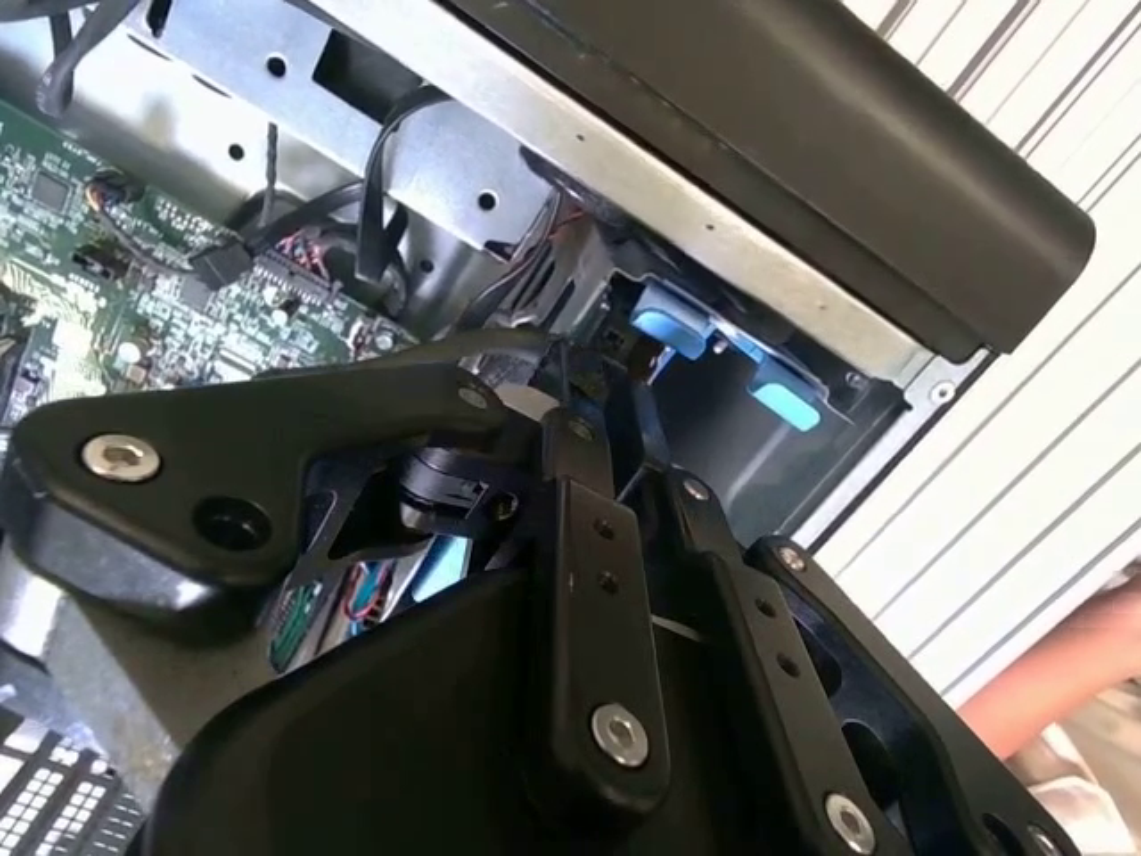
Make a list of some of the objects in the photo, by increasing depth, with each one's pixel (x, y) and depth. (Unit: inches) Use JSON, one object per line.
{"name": "blue plastic latch", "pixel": [658, 314], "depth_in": 5.7}
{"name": "blue plastic latch", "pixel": [772, 384], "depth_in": 5.9}
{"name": "black cable", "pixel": [373, 254], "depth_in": 8.0}
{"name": "black cable", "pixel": [98, 204], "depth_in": 9.8}
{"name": "black cable", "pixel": [314, 211], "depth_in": 10.3}
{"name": "black cable", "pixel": [243, 220], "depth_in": 11.0}
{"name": "green circuit board", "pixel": [81, 314], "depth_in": 11.1}

